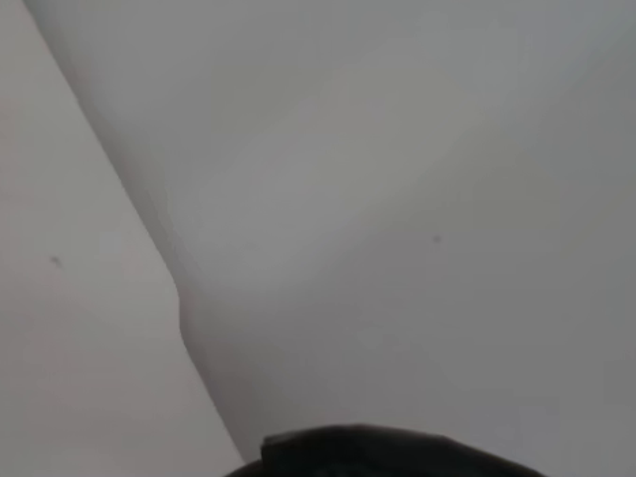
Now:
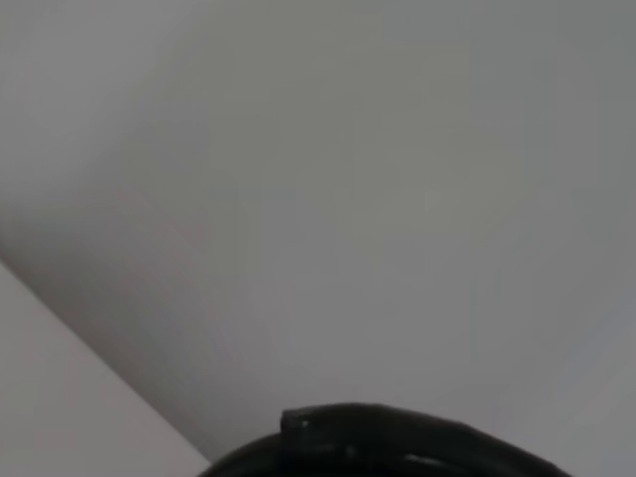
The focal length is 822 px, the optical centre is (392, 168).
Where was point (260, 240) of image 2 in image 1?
[438, 407]
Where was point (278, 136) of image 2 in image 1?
[482, 310]
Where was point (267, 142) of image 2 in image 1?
[470, 312]
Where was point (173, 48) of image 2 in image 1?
[404, 200]
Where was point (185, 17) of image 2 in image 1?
[424, 175]
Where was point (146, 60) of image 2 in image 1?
[376, 204]
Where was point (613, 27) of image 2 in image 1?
out of view
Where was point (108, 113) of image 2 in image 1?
[327, 242]
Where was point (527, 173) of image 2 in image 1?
out of view
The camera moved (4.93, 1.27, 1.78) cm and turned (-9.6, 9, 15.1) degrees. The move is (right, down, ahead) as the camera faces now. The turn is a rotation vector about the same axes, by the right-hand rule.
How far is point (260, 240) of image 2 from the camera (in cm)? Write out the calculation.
Same point in image 1: (438, 407)
Lens distortion: small
Without the rotation = (438, 407) rotated by (9.6, -9, -15.1) degrees = (351, 262)
Disparity in x = 351 − 260 = 91 px
Pixels from centre = 351 − 392 = -41 px
Depth = (focal length × move right − pixels from centre × move ahead) ÷ disparity = (822 × 4.93 − (-41) × 1.78) ÷ 91 = (4052.46 − (-72.98)) ÷ 91 = 4125.44 ÷ 91 = 45.3 cm
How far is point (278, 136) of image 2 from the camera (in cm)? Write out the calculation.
Same point in image 1: (482, 310)
Lens distortion: small
Without the rotation = (482, 310) rotated by (9.6, -9, -15.1) degrees = (369, 161)
Disparity in x = 369 − 278 = 91 px
Pixels from centre = 369 − 392 = -23 px
Depth = (focal length × move right − pixels from centre × move ahead) ÷ disparity = (822 × 4.93 − (-23) × 1.78) ÷ 91 = (4052.46 − (-40.94)) ÷ 91 = 4093.4 ÷ 91 = 45.0 cm
